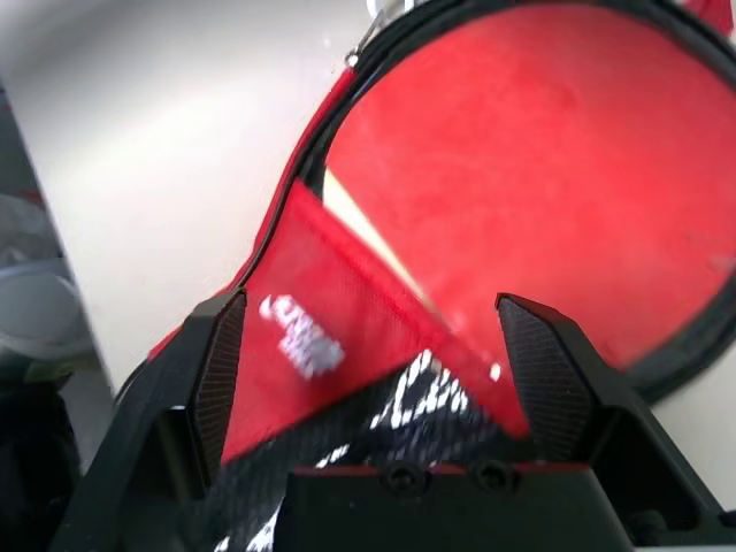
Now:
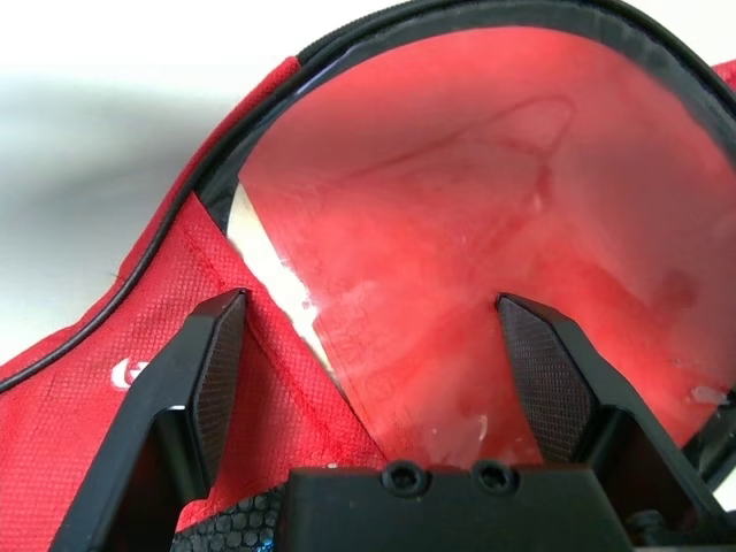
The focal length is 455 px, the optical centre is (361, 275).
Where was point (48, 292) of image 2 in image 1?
[208, 264]
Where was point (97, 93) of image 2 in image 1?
[219, 126]
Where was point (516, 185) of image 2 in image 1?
[535, 128]
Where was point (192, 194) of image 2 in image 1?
[296, 179]
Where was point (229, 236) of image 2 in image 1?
[325, 204]
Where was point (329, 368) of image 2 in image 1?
[412, 284]
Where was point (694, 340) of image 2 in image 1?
[708, 221]
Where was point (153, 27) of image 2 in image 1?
[250, 74]
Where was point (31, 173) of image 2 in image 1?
[185, 187]
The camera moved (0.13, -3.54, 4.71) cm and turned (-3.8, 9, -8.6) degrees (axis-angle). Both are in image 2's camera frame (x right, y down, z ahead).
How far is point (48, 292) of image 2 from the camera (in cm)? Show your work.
Match in image 1: (208, 264)
Lens distortion: small
With the camera's turn undone = (208, 264) rotated by (3.8, -9, 8.6) degrees = (128, 202)
Parallax in y = 202 - 292 = -90 px
Pixels from centre = 202 - 275 = -73 px
Depth = (focal length * move down - pixels from centre * move ahead) / parallax = (455 * (-3.54) - (-73) * 4.71) / (-90) = (-1610.7 - (-343.83)) / (-90) = -1266.87 / (-90) = 14.1 cm
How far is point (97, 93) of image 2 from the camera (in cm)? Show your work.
Match in image 1: (219, 126)
Lens distortion: small
With the camera's turn undone = (219, 126) rotated by (3.8, -9, 8.6) degrees = (160, 54)
Parallax in x = 160 - 97 = 63 px
Pixels from centre = 160 - 361 = -201 px
Depth = (focal length * move right - pixels from centre * move ahead) / parallax = (455 * 0.13 - (-201) * 4.71) / 63 = (59.15 - (-946.71)) / 63 = 1005.86 / 63 = 16.0 cm
